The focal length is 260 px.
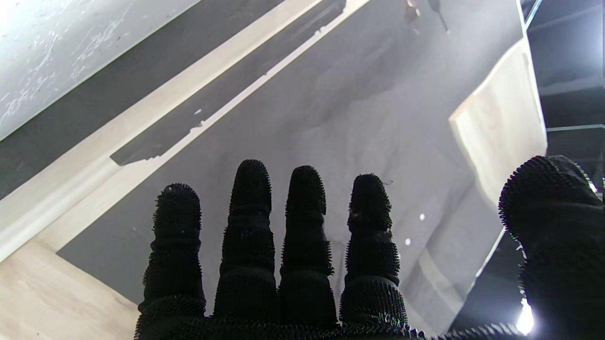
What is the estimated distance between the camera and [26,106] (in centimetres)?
31.9

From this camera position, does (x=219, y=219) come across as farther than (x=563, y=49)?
No

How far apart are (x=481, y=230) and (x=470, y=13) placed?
74.0 cm

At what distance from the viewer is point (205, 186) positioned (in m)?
0.479

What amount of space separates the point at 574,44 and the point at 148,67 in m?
4.006

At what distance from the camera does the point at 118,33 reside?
0.341 metres

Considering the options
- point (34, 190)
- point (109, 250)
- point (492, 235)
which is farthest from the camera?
point (492, 235)

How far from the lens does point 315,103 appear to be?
0.578 m

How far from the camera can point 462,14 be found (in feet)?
2.581

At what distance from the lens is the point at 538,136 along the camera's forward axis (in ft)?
3.608

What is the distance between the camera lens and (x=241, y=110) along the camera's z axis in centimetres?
50.1

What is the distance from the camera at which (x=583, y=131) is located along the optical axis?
2.526 meters

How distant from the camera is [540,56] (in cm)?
288.5

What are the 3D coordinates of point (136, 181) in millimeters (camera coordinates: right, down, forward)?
(-266, 14, 423)

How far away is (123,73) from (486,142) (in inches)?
42.31

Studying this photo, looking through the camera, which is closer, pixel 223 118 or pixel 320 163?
pixel 223 118

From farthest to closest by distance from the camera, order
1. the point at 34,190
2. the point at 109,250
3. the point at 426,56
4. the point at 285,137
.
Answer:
the point at 426,56, the point at 285,137, the point at 109,250, the point at 34,190

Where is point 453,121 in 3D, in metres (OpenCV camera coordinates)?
(0.489, -0.163, 0.814)

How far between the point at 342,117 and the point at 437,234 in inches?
20.50

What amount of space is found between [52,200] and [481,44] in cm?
117.4

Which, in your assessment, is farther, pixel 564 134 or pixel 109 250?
pixel 564 134

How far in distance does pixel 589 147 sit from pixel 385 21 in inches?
125.72

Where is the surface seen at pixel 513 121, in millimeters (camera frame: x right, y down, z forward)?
(831, -199, 989)
